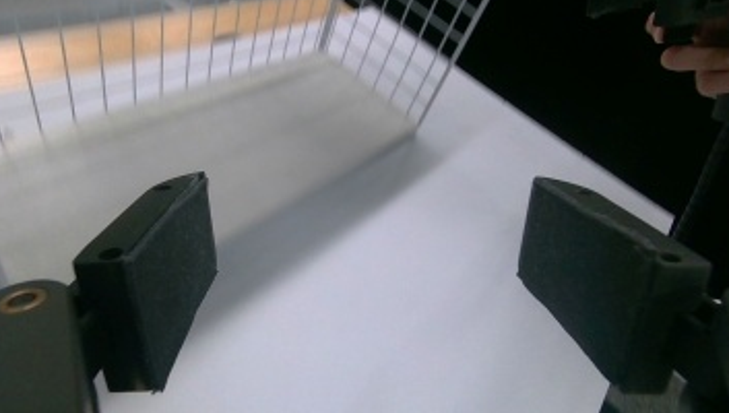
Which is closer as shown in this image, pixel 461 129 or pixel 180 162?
pixel 180 162

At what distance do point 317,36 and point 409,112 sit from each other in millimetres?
159

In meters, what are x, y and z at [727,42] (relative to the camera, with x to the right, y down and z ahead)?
(0.241, -0.109, 0.314)

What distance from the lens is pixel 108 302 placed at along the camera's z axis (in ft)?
0.227

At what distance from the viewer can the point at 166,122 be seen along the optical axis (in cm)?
36.8

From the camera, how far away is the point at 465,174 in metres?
0.488

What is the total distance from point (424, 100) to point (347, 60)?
10.5 cm

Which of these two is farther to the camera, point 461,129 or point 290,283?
point 461,129

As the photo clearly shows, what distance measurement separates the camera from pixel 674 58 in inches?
13.00

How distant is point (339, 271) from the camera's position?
0.346m

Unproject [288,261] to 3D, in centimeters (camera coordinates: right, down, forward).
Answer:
(-5.8, 4.1, 33.5)

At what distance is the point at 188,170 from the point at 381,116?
0.225 meters

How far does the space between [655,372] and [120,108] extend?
39.7 centimetres

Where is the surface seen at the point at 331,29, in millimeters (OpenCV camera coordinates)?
(-40, -212, 539)

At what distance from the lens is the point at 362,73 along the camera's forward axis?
54.3 centimetres

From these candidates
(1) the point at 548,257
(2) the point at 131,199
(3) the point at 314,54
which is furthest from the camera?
(3) the point at 314,54

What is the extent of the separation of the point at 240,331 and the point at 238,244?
0.070 meters

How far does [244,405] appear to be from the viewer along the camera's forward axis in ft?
0.841

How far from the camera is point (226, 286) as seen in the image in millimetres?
303

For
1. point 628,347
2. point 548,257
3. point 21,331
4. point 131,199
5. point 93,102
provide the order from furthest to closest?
point 93,102 → point 131,199 → point 548,257 → point 628,347 → point 21,331

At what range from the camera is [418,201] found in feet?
1.419

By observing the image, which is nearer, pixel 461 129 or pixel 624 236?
pixel 624 236

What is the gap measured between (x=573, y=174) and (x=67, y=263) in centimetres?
53.6
